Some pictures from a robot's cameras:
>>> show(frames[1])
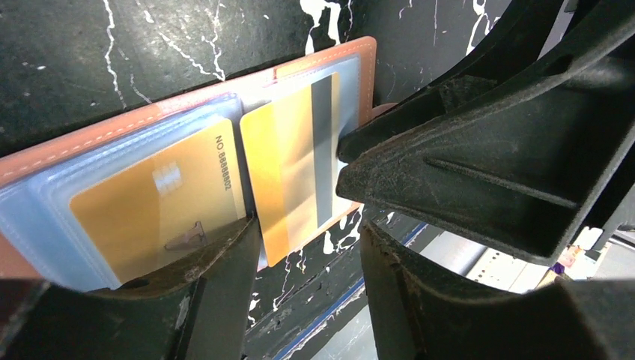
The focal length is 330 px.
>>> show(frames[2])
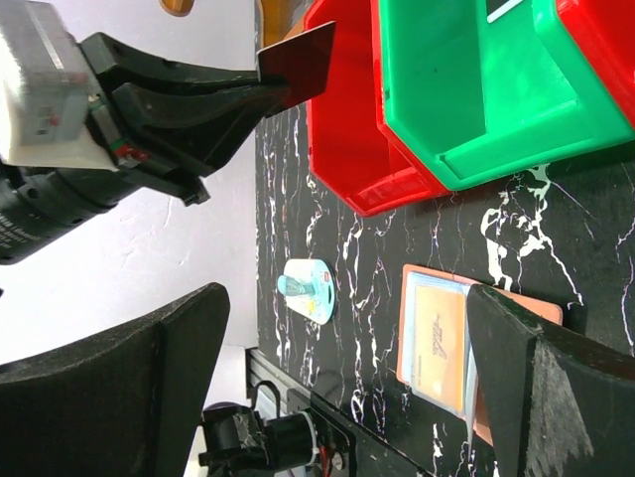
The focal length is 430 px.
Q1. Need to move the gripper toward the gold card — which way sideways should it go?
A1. right

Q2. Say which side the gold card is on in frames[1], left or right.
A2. left

